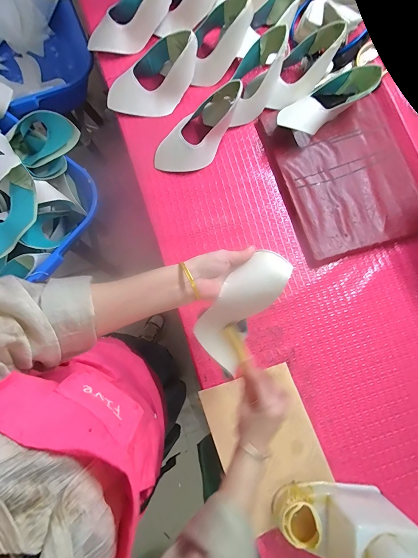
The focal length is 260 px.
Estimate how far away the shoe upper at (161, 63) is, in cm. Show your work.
Opposite edges: (111, 110), (195, 34)
Physical span ≈ 26.9 cm
Span in the image = √((195 - 111)² + (110 - 34)²) = 113 px
Distance from the camera = focal length × physical span / span in the image = 260 × 26.9 / 113 = 61.9 cm
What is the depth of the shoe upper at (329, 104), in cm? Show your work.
Opposite edges: (287, 128), (381, 68)
Physical span ≈ 26.4 cm
Span in the image = √((381 - 287)² + (128 - 68)²) = 112 px
Distance from the camera = focal length × physical span / span in the image = 260 × 26.4 / 112 = 61.3 cm
